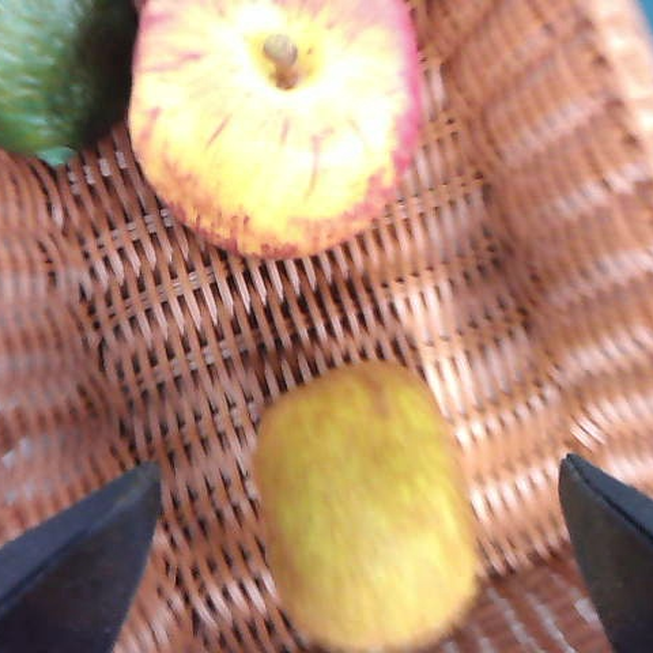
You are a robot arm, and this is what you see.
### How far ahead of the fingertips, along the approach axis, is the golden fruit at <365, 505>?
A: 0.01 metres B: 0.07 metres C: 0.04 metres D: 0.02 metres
A

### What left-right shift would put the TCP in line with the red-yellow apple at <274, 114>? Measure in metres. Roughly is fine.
0.02 metres left

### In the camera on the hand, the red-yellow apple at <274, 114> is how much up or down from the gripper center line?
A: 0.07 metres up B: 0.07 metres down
A

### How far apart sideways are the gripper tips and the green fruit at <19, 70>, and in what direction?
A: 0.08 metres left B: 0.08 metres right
A

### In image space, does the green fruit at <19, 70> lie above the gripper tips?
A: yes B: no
A

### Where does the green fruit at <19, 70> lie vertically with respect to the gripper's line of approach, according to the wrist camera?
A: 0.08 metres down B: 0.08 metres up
B

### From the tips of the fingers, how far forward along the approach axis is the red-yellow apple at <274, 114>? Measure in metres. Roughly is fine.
0.03 metres

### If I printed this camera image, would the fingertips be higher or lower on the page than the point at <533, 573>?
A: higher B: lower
A

